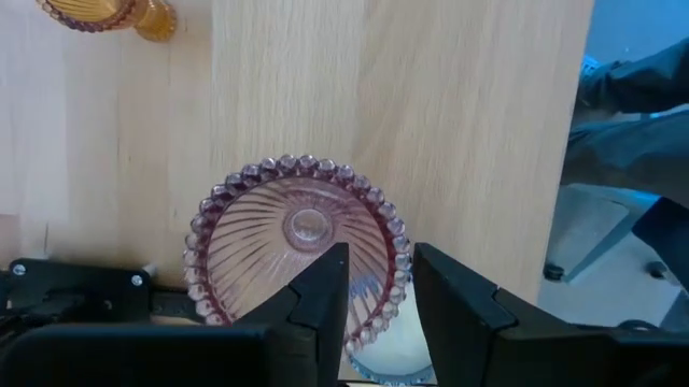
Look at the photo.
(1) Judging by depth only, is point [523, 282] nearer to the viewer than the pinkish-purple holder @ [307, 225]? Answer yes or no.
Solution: No
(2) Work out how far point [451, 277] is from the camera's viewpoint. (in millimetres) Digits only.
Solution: 79
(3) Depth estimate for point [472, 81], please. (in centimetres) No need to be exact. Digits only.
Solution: 19
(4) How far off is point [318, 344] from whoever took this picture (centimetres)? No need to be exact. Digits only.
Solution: 6
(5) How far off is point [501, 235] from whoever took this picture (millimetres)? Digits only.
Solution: 202
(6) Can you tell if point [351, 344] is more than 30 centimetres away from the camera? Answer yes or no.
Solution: No
